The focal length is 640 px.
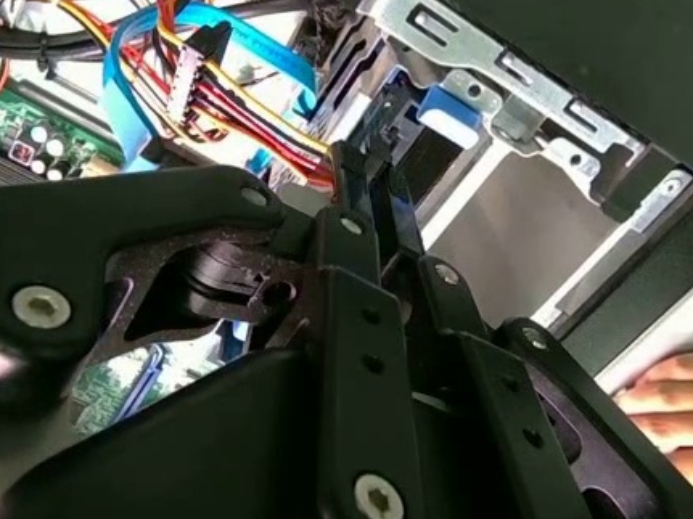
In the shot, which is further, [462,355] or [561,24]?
[561,24]

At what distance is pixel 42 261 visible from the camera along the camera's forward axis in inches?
2.92

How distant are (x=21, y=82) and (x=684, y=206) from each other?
0.30 metres

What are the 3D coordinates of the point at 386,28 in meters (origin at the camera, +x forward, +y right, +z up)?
(0.148, 0.009, 0.055)

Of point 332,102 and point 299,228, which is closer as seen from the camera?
point 299,228

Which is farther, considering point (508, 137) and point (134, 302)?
point (508, 137)

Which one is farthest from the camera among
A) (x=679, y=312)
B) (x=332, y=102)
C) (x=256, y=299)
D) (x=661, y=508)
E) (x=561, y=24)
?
(x=679, y=312)

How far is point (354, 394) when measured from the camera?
0.256 feet

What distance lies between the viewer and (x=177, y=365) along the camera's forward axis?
398 millimetres

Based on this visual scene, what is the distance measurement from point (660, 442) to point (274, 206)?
38.6cm

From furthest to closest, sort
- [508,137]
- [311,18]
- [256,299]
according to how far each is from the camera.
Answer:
[311,18], [508,137], [256,299]

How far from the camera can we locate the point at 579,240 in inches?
8.79

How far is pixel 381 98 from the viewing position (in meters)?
0.18

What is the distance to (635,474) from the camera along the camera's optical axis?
101 mm

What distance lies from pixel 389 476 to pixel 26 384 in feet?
0.13

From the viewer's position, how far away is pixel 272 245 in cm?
11.4

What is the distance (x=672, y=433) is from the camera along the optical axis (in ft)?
1.34

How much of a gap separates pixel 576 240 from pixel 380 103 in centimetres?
9.2

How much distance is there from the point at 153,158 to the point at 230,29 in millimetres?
90

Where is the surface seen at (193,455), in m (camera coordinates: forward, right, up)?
(0.069, -0.017, -0.021)

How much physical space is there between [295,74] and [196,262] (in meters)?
0.12

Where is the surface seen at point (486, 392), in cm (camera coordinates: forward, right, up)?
(9.3, 2.0, -1.9)

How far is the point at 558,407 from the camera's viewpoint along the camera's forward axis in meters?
0.12
